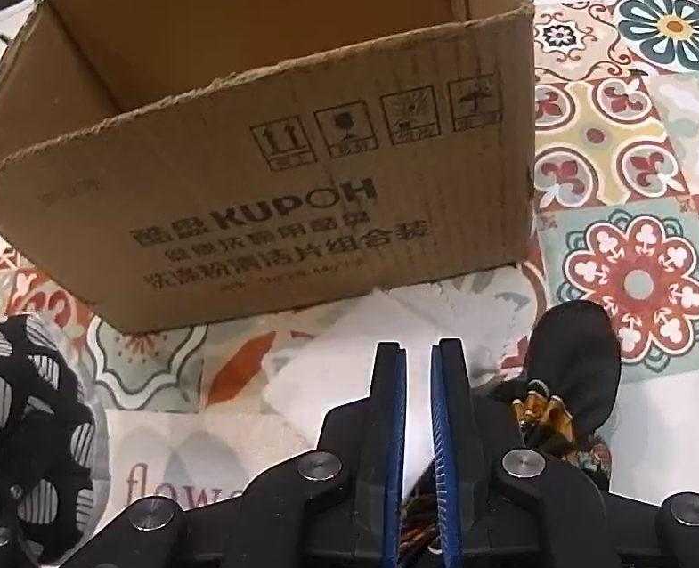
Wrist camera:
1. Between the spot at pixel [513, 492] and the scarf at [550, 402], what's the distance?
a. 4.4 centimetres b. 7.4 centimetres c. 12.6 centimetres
c
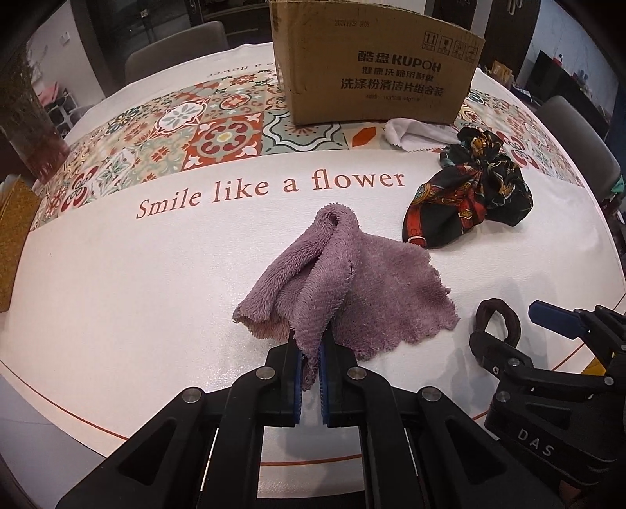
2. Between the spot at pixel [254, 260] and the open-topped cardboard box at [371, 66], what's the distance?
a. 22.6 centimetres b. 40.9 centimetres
a
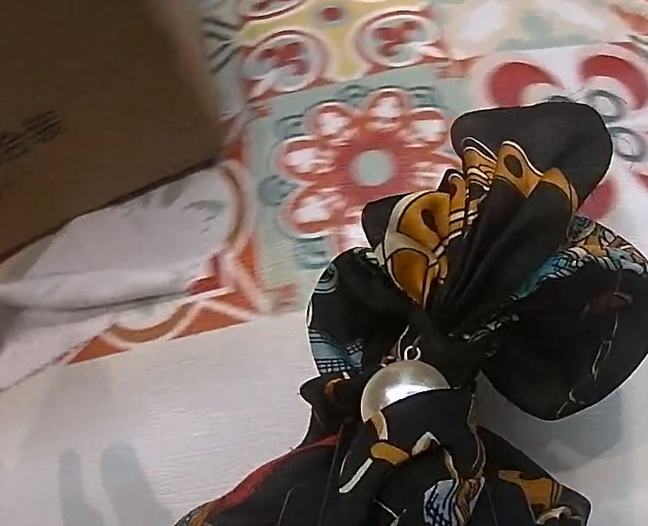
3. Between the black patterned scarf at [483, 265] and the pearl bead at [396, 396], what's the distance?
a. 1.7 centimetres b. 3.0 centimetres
b
